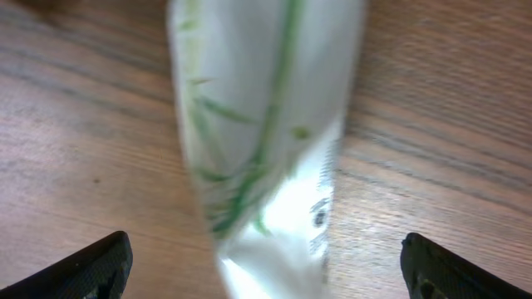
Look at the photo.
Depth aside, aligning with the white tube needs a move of zero centimetres right and six centimetres up.
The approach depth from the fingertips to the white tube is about three centimetres.
